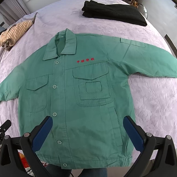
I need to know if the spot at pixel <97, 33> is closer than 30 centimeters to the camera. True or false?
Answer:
false
